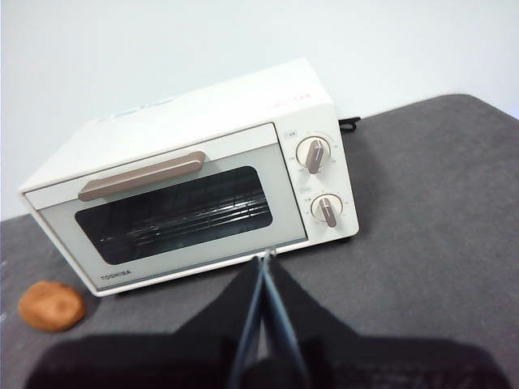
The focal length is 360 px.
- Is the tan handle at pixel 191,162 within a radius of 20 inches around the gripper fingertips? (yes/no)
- yes
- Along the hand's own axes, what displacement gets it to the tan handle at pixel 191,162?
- left 2.9 inches; down 1.2 inches; forward 9.4 inches
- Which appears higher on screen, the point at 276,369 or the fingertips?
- the fingertips
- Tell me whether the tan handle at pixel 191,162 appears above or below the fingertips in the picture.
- above
